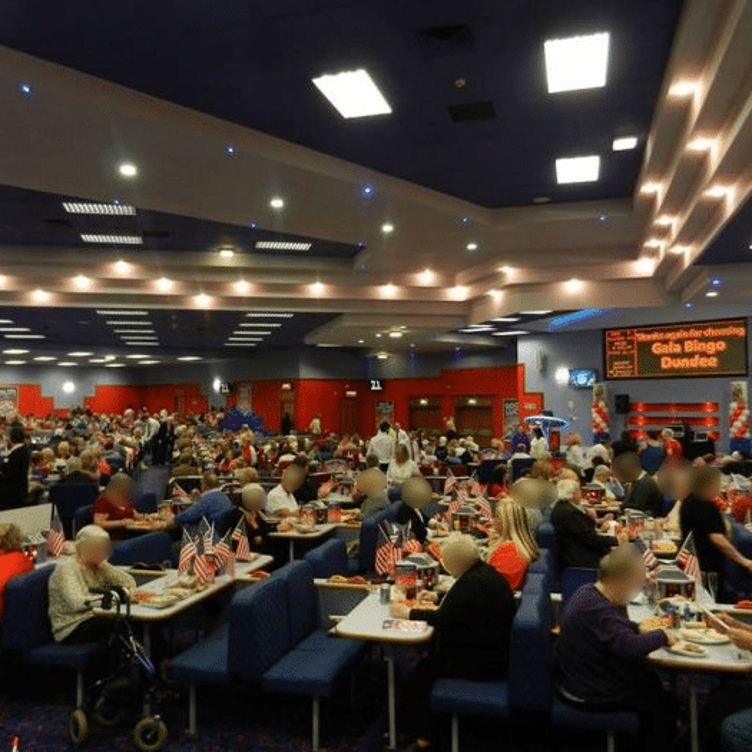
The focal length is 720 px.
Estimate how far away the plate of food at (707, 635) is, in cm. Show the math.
Edges: (677, 629), (729, 642)
True size: about 27.3 cm
Size in pixels = sqrt((729 - 677)^2 + (642 - 629)^2) = 54 px
Distance = focal length * true size / size in pixels = 720 * 27.3 / 54 = 364.0 cm
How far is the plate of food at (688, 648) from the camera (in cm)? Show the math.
Edges: (670, 646), (706, 652)
True size: about 17.8 cm
Size in pixels = sqrt((706 - 670)^2 + (652 - 646)^2) = 36 px
Distance = focal length * true size / size in pixels = 720 * 17.8 / 36 = 356.0 cm
